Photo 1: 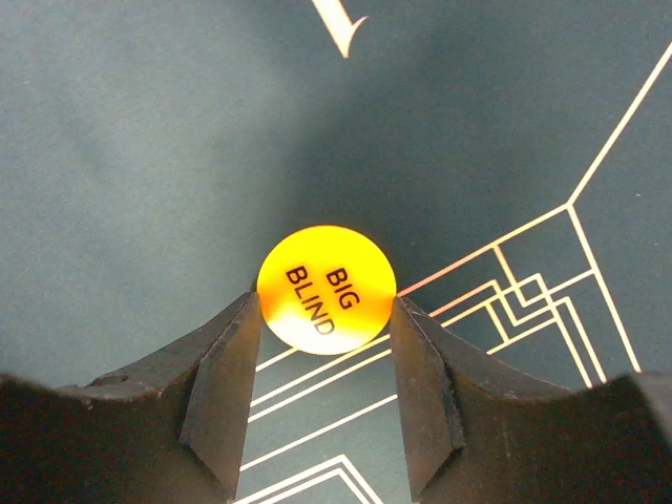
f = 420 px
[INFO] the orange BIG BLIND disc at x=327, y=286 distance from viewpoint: 6 in.
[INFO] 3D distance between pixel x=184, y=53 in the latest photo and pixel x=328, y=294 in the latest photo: 3 in.
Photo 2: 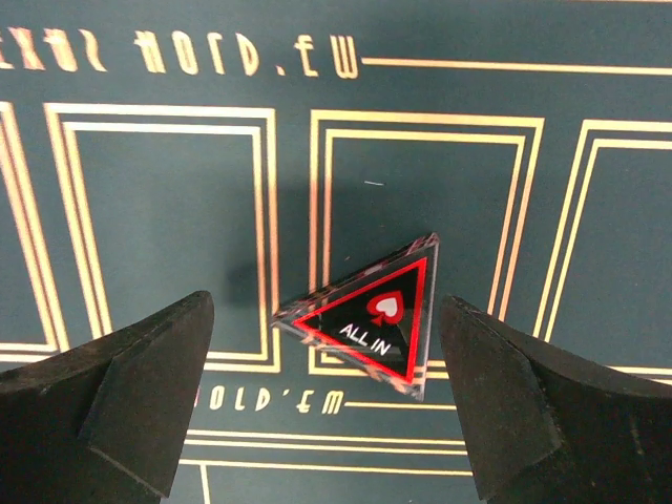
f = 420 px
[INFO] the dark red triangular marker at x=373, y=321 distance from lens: 6 in.
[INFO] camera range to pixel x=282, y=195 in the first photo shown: 5 in.
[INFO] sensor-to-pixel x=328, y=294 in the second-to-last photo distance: 6 in.
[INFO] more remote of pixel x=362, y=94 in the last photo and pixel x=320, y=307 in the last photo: Pixel x=320, y=307 in the last photo.
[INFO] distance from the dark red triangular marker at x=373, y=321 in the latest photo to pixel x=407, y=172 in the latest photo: 2 in.
